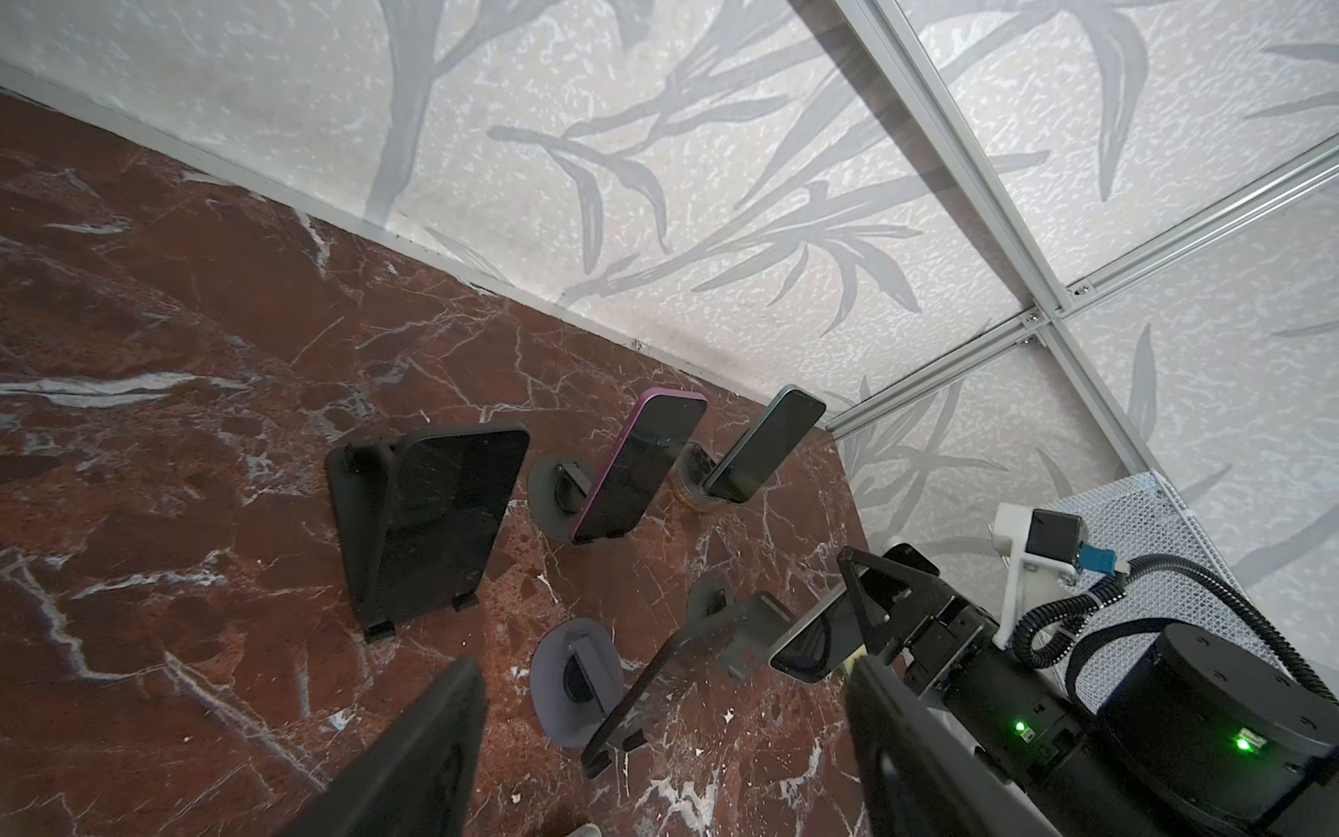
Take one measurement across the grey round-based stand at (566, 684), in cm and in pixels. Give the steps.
Physical size ≈ 8.1 cm
Endpoints: (530, 692), (623, 674)
Size in the image = √((623 - 530)² + (692 - 674)²) = 95 px
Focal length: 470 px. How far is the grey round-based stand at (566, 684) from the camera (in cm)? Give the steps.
Depth = focal length · physical size / size in the image = 470 · 8.1 / 95 = 40.1 cm
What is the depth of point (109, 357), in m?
0.280
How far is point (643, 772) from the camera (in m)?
0.380
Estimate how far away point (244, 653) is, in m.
0.264
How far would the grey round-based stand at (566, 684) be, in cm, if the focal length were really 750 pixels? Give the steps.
Depth = focal length · physical size / size in the image = 750 · 8.1 / 95 = 63.9 cm
